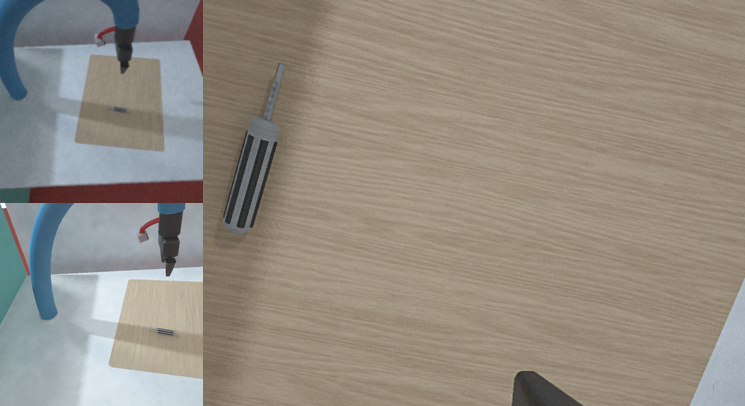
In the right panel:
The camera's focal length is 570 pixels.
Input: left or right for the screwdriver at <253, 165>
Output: For alignment with the screwdriver at <253, 165>, the direction of travel is left.
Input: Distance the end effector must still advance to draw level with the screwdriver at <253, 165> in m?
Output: Depth-wise, along the approach, the screwdriver at <253, 165> lies in front of the fingers by 0.219m.
